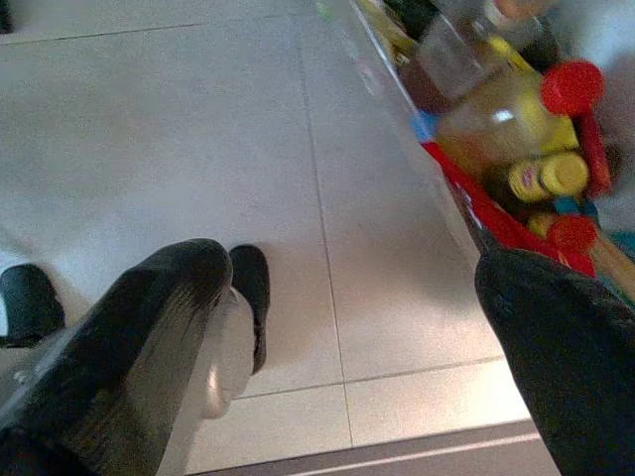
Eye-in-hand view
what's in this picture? A blurry view down at a pale tiled floor, with someone's legs and dark shoes at the left, a box of bottles and other items at the upper right, and dark gripper fingers at the lower edges.
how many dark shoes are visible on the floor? two
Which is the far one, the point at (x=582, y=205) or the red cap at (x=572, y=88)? point at (x=582, y=205)
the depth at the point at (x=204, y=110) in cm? 64.1
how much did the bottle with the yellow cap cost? can't tell from the photo
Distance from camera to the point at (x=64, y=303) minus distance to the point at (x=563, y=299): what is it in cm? 55.8
